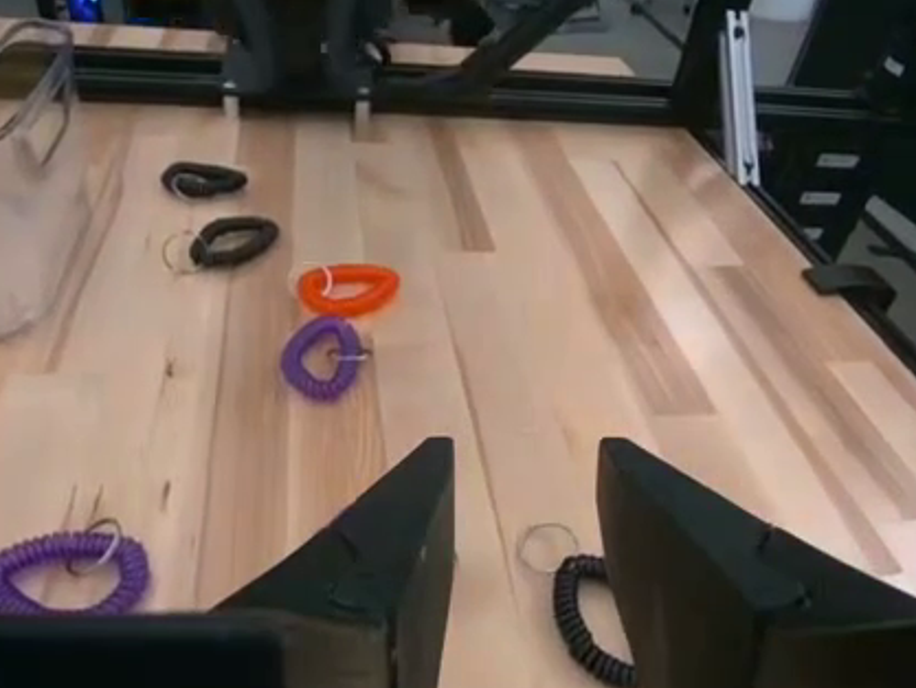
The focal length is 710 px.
With depth held fixed, what translation aligns the gripper with the black keychain located at (589, 620)? Measure in inches. Tell me briefly.

Approximately 1.5 inches right and 5.6 inches down.

Looking down the gripper's axis, how far ahead of the tips is the black keychain located at (589, 620)? Measure in inches. Answer in a sentence.

I'd say 5.2 inches.

